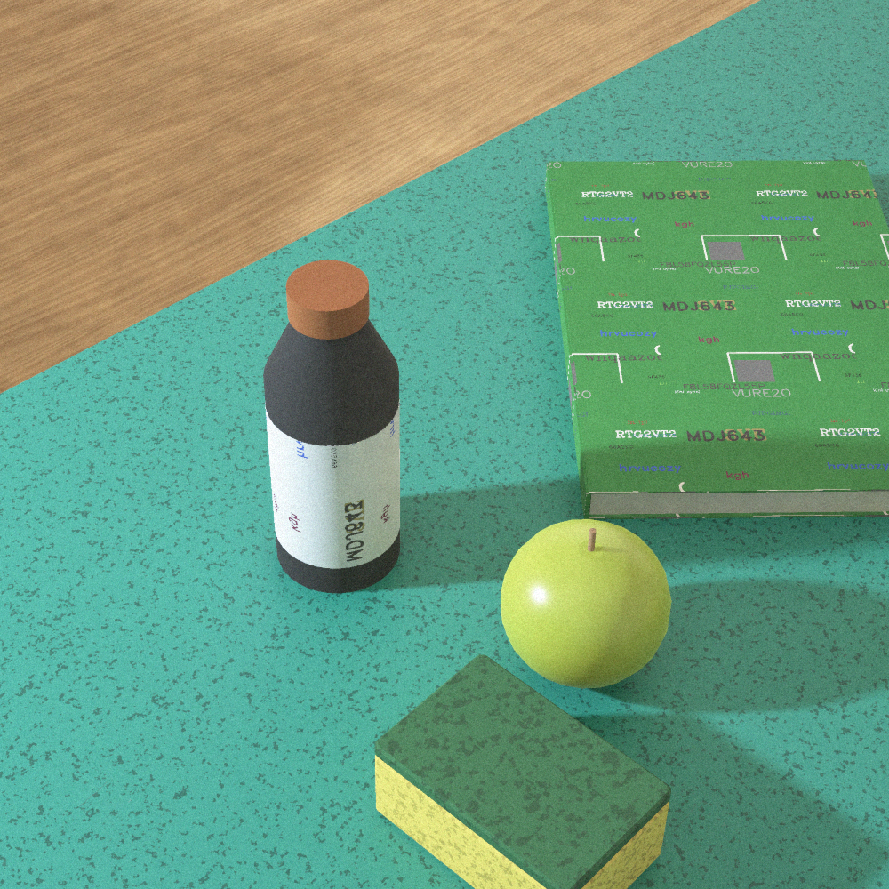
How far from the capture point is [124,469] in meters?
0.759

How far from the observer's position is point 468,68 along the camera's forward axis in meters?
2.314

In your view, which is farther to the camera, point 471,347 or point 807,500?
point 471,347

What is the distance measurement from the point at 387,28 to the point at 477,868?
1.928 meters

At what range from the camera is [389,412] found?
0.658 meters

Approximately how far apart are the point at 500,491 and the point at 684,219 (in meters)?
0.202

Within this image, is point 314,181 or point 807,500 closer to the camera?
point 807,500

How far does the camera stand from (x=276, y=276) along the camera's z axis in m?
0.859

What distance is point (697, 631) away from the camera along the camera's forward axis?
2.284 ft

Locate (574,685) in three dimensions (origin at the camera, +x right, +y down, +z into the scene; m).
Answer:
(0.049, 0.091, 0.658)

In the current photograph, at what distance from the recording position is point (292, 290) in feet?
2.066

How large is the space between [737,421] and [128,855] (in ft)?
1.051

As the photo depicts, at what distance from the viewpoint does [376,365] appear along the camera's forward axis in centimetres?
64.6

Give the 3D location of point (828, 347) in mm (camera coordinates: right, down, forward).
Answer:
(176, -45, 800)

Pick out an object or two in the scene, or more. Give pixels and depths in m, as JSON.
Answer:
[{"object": "bottle", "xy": [333, 434], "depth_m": 0.648}, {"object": "sponge", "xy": [517, 788], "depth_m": 0.593}]

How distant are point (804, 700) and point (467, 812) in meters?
0.159

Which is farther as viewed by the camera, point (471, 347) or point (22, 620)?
point (471, 347)

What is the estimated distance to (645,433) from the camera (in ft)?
2.481
